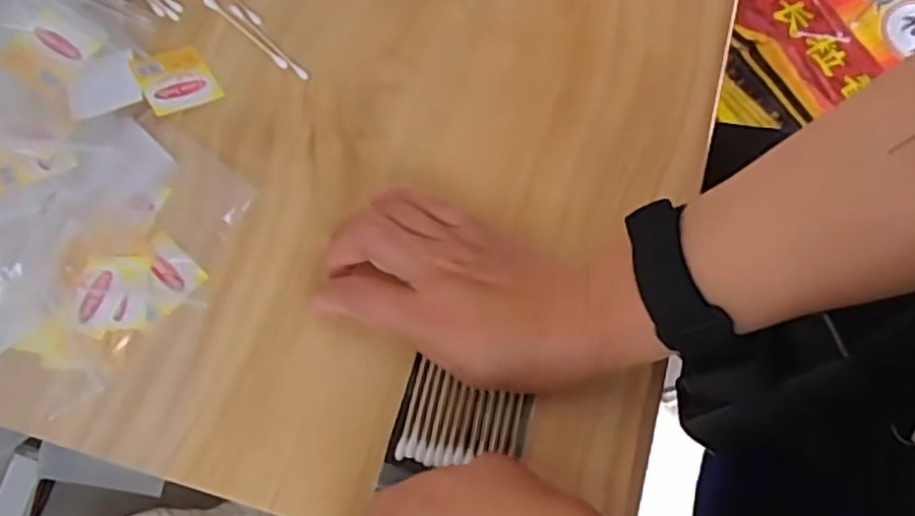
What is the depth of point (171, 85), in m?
0.414
